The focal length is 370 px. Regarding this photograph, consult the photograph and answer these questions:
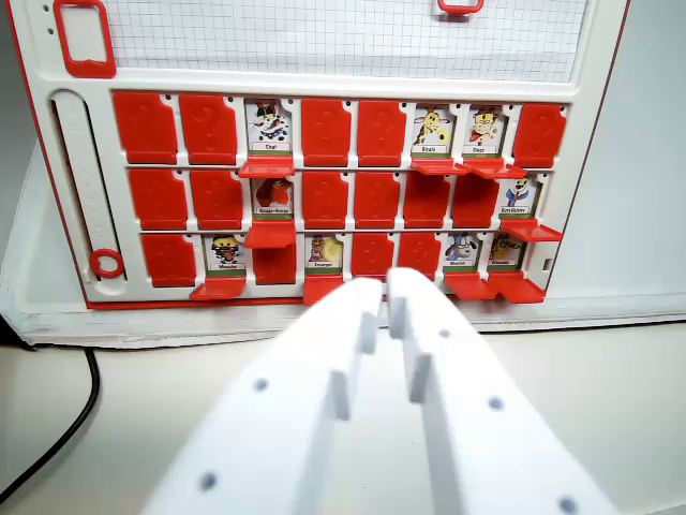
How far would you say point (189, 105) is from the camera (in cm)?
19.7

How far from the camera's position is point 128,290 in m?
0.24

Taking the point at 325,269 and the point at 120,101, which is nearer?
the point at 120,101

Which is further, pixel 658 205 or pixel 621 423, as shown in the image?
pixel 658 205

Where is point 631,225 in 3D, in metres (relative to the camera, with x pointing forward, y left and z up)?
(0.289, -0.223, 0.014)

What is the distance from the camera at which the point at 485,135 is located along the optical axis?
228mm

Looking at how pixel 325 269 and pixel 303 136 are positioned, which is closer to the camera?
pixel 303 136

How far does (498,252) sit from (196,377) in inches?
8.78

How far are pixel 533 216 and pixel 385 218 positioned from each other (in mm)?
102

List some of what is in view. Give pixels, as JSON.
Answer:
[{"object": "red slider ring", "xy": [105, 263]}, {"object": "black cable", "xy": [75, 424]}]

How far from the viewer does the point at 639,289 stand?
0.30 meters

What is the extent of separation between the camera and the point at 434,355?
0.234 ft

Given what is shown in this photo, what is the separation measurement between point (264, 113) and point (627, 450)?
0.32 m

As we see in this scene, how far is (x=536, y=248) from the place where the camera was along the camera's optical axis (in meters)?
0.26

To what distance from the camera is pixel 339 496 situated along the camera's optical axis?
226mm

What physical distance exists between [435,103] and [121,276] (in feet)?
0.71

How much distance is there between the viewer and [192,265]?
236 mm

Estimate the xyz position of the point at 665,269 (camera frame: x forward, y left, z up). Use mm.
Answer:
(300, -260, -21)
